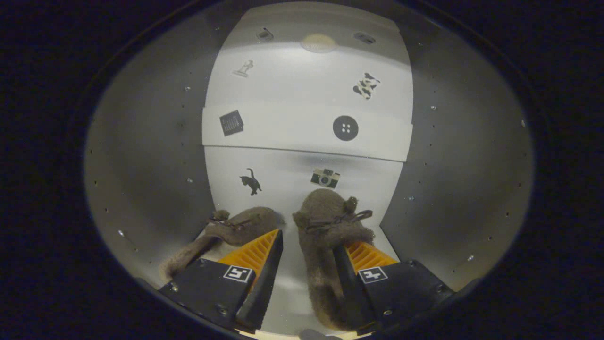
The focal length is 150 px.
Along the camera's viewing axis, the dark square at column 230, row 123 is eight inches out.
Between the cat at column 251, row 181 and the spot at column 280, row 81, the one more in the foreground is the spot at column 280, row 81.
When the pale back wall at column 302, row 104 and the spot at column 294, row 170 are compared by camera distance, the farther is the spot at column 294, row 170.
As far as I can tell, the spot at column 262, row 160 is nine inches from the camera.
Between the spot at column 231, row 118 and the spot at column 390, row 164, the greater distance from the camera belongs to the spot at column 390, row 164.
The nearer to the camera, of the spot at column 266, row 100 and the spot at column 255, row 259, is the spot at column 255, row 259.
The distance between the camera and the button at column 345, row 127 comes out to eight inches.
